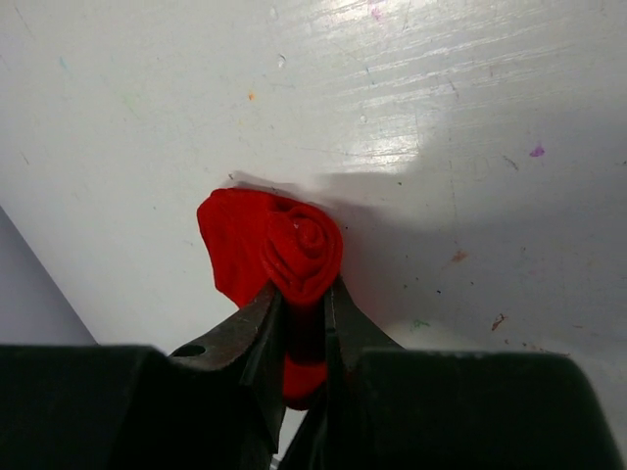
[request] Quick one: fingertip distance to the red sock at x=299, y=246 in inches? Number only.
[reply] 0.8
